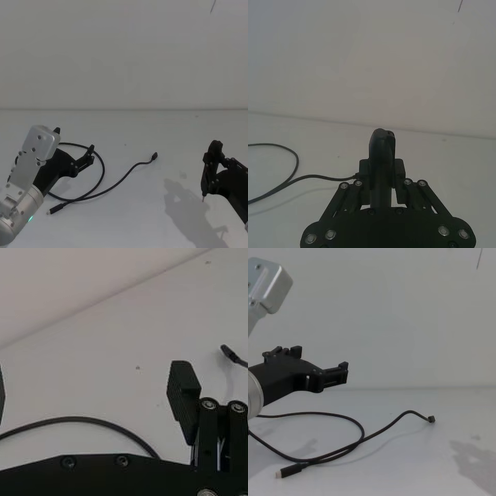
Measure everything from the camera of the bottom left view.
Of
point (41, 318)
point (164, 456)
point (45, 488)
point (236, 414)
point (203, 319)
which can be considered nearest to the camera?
point (45, 488)

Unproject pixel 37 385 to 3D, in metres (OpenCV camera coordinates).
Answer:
(-0.101, 0.015, 0.424)

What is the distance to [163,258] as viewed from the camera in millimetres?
600

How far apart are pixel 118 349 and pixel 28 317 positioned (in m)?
0.16

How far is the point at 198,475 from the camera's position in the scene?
0.366ft

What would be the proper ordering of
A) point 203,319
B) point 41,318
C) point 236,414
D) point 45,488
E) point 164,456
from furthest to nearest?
point 41,318
point 203,319
point 164,456
point 236,414
point 45,488

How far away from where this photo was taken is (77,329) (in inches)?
19.84

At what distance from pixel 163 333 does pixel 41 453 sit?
210 millimetres

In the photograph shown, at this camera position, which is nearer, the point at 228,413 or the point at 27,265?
the point at 228,413

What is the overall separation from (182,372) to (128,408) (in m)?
0.21

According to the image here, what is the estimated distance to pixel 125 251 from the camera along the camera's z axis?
1.817 feet

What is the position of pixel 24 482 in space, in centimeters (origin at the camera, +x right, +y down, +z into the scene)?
(-2.8, 3.1, 10.4)

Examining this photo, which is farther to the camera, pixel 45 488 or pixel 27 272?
pixel 27 272

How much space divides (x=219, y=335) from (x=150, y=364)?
3.44 inches

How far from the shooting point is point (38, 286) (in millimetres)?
508

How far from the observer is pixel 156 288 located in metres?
0.55

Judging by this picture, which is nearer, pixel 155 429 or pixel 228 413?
pixel 228 413

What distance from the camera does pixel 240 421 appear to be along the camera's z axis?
0.15 meters

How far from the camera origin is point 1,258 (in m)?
0.46

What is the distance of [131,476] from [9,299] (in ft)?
1.43

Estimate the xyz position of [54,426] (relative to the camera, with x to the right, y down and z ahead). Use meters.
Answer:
(-0.070, 0.054, 0.368)

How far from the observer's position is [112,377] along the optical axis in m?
0.41

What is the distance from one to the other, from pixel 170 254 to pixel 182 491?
0.55 m
